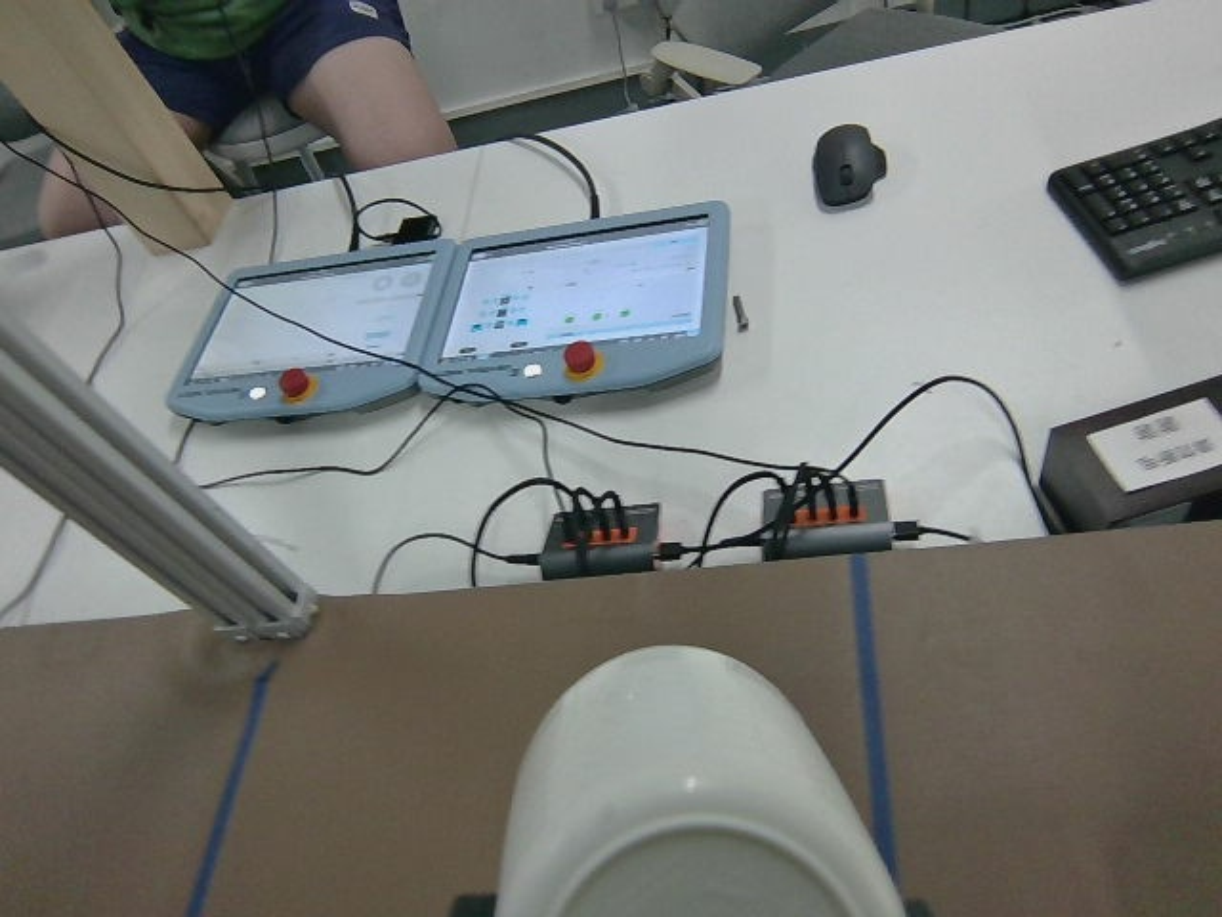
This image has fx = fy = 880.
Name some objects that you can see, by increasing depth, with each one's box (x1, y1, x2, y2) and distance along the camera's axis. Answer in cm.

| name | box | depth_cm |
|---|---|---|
| black box | [1041, 376, 1222, 531] | 57.8 |
| gray connector box | [762, 480, 894, 562] | 64.5 |
| gray connector box | [540, 502, 661, 581] | 68.7 |
| black keyboard | [1048, 120, 1222, 281] | 76.4 |
| gray tablet | [420, 203, 729, 399] | 84.4 |
| black computer mouse | [813, 124, 886, 208] | 88.0 |
| gray tablet | [168, 241, 454, 422] | 94.6 |
| wooden post | [0, 0, 231, 248] | 96.8 |

